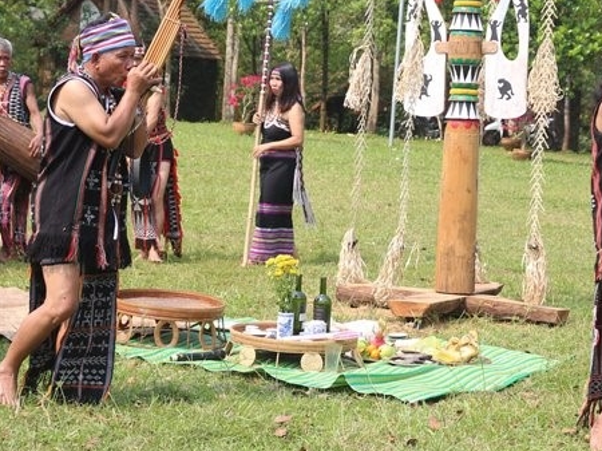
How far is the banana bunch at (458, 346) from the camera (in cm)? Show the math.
Endpoints: (431, 355), (479, 345)
Physical span ≈ 31.2 cm
Apparent span = √((479 - 431)² + (355 - 345)²) = 49 px
Focal length ≈ 1330 px
Distance = focal length × physical span / apparent span = 1330 × 31.2 / 49 = 846.9 cm
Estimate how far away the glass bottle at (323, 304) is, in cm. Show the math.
Endpoints: (327, 280), (324, 331)
Physical span ≈ 32.0 cm
Apparent span = √((327 - 324)² + (331 - 280)²) = 51 px
Distance = focal length × physical span / apparent span = 1330 × 32.0 / 51 = 834.5 cm
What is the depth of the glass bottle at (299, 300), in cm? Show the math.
Endpoints: (298, 274), (298, 334)
Physical span ≈ 37.6 cm
Apparent span = 334 - 274 = 60 px
Distance = focal length × physical span / apparent span = 1330 × 37.6 / 60 = 833.5 cm
